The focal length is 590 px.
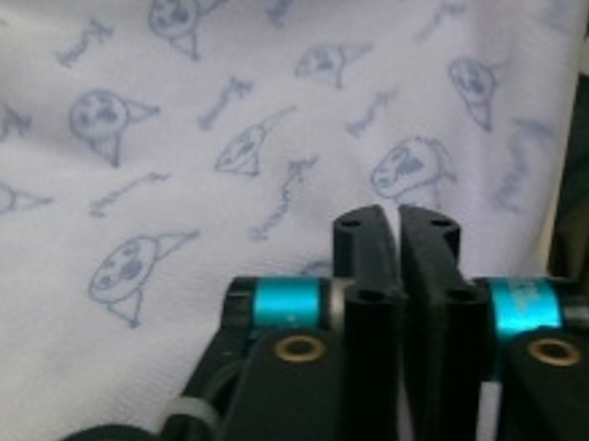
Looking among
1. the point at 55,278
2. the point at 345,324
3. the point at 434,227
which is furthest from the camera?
the point at 55,278

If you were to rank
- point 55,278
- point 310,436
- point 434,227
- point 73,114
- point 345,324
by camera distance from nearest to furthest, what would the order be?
point 310,436, point 345,324, point 434,227, point 55,278, point 73,114

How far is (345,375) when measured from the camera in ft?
0.226

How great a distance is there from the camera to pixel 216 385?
72mm

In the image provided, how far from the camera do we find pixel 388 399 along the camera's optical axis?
8.2 centimetres

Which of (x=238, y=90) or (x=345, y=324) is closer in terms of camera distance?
(x=345, y=324)

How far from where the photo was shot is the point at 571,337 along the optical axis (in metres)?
0.071

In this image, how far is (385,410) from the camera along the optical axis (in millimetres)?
82

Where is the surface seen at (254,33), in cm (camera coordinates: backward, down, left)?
(-19.1, -6.0, 1.3)

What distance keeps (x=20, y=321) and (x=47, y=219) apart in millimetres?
35

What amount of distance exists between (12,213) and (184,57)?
0.229ft

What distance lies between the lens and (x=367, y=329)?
8.0 centimetres

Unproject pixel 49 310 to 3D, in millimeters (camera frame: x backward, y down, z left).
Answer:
(-146, 22, 59)

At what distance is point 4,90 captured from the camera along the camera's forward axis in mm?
181

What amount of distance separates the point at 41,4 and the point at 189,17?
4.7 cm

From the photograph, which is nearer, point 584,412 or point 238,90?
point 584,412

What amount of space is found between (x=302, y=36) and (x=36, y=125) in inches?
3.41

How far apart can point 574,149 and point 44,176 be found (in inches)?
10.89

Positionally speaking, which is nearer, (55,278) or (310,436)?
(310,436)

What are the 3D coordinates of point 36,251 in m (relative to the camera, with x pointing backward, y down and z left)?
(-0.161, 0.008, 0.069)

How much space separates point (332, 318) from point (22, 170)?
0.421 ft

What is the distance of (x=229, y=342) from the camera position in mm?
81

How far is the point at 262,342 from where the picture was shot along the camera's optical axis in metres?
0.073
